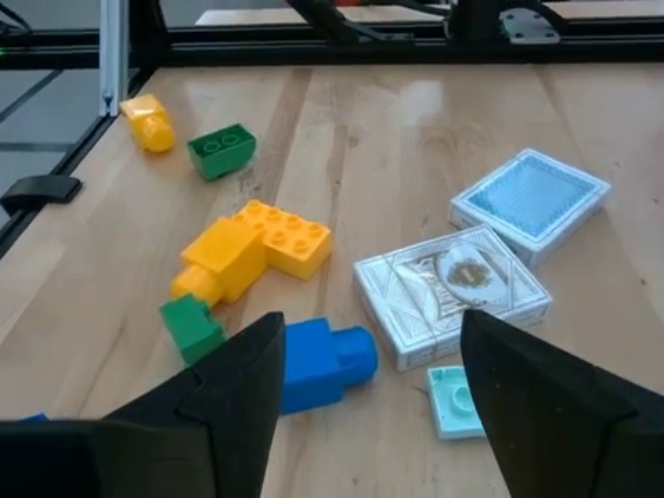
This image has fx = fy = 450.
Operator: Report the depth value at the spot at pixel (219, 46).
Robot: 19.8 inches
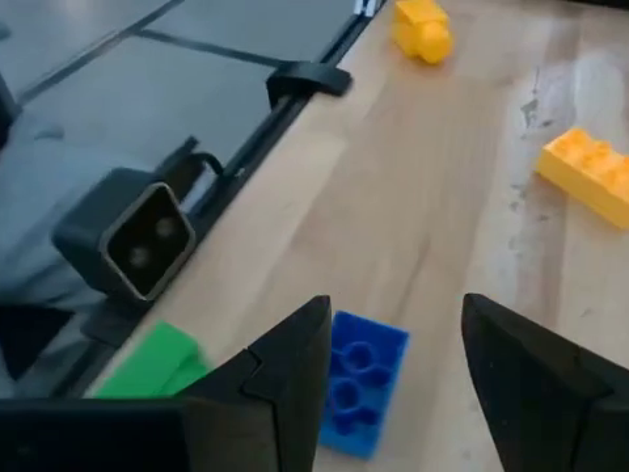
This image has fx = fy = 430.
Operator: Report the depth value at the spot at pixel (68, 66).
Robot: 74.8 inches
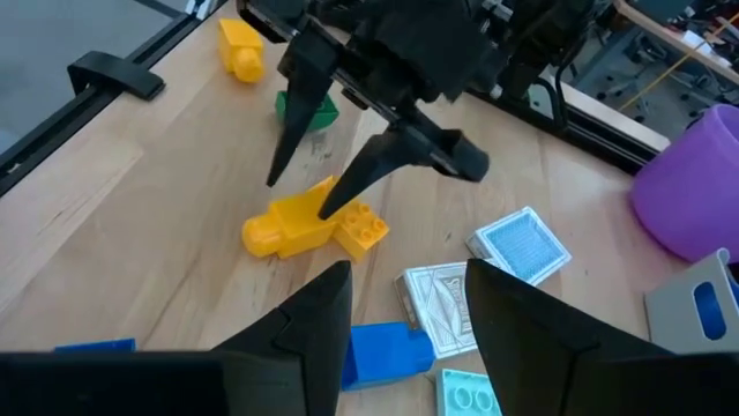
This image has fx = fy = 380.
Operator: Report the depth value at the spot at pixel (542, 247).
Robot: 13.6 inches
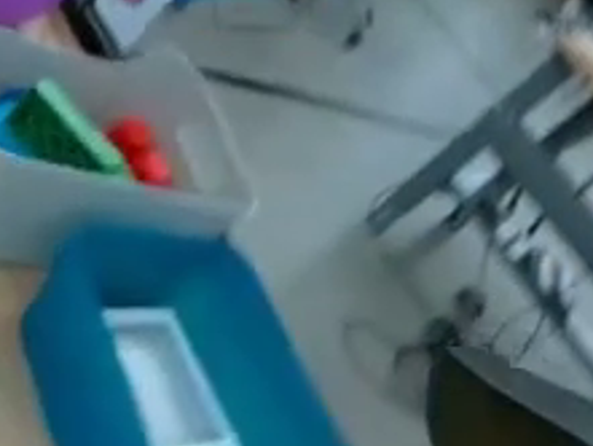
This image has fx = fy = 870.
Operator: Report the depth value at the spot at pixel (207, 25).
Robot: 126.4 inches
